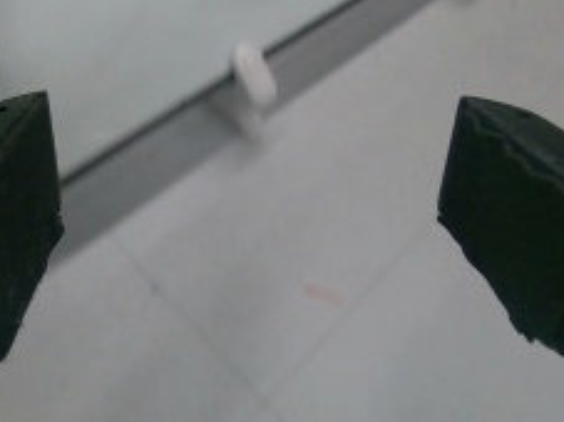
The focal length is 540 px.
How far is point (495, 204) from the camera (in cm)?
9.2
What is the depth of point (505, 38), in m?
0.279
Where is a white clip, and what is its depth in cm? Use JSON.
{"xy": [242, 103], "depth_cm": 20.1}
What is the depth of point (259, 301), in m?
0.181
